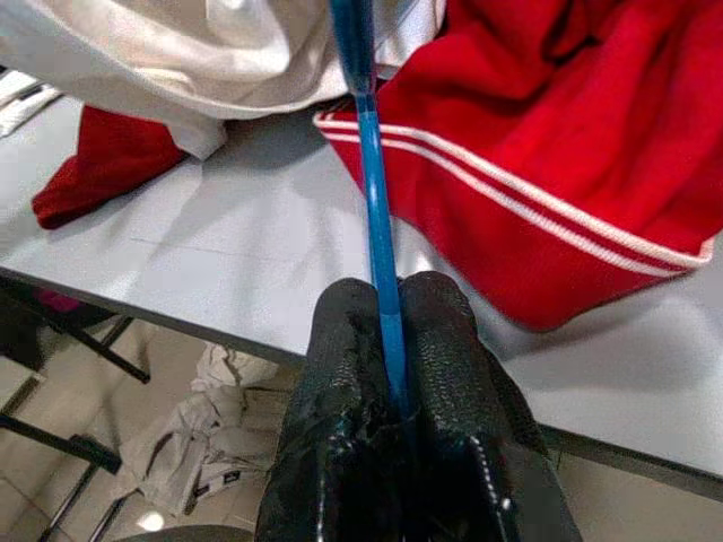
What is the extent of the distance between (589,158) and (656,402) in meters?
0.068

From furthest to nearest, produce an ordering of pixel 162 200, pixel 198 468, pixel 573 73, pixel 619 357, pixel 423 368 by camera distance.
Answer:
pixel 198 468 > pixel 162 200 > pixel 573 73 > pixel 619 357 > pixel 423 368

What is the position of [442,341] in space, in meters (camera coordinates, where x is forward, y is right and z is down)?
(0.069, 0.012, 0.011)

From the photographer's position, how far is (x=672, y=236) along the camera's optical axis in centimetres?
11.8

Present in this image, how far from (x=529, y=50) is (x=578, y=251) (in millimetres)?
93

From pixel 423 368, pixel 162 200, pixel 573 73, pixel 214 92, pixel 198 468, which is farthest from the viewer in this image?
pixel 198 468

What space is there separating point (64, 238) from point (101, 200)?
0.035 metres

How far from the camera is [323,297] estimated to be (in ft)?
0.274

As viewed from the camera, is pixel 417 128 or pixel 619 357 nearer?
pixel 619 357

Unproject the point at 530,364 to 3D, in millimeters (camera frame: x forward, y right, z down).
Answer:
(131, 48, 28)

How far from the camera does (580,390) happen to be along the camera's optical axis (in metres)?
0.122

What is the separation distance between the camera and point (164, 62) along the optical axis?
0.650 ft

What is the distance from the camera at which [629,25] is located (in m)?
0.148

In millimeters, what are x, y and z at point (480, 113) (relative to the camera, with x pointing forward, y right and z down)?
(182, 47, -61)

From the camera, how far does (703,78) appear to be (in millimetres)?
128

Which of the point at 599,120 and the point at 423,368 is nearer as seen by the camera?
the point at 423,368

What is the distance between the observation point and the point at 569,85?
0.540ft

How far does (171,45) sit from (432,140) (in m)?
0.123

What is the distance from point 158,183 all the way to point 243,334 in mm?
173

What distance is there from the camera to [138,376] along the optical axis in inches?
47.03

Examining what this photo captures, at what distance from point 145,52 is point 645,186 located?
0.194 meters

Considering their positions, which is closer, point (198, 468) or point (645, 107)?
point (645, 107)

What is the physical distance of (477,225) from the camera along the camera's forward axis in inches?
5.50
